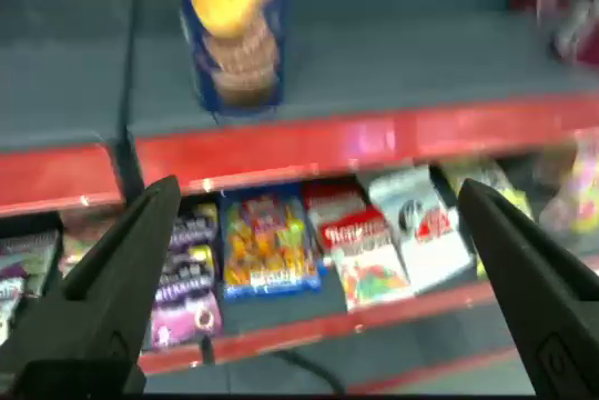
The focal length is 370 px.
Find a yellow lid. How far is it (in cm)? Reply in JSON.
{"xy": [224, 21], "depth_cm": 20.5}
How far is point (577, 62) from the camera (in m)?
0.335
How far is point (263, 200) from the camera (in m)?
0.699
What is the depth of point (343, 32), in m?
0.358
